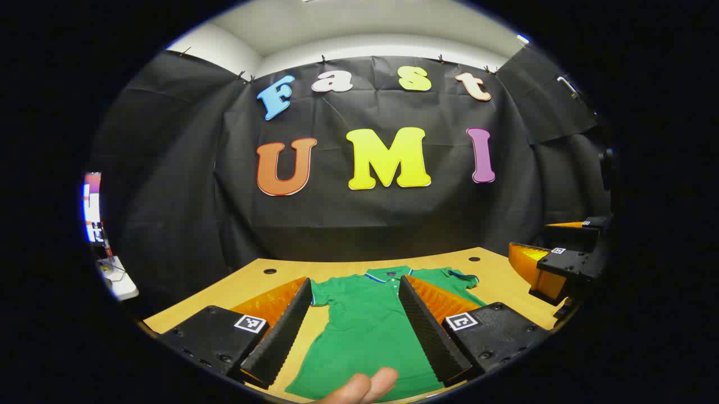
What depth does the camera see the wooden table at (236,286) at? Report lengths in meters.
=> About 0.439m
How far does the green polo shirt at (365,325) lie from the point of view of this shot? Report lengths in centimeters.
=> About 29.7cm
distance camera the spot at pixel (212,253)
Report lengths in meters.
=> About 0.634m
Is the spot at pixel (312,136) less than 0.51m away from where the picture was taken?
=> No
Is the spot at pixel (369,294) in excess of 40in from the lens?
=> No
